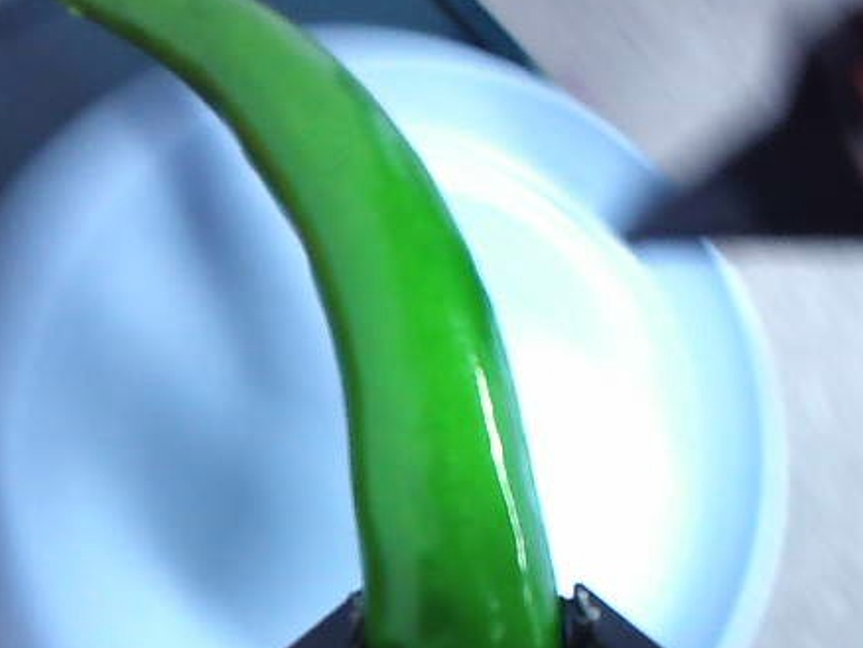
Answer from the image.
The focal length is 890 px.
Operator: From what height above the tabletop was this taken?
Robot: The camera is at 0.305 meters.
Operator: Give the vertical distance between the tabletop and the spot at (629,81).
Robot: It's 0.000 meters up.
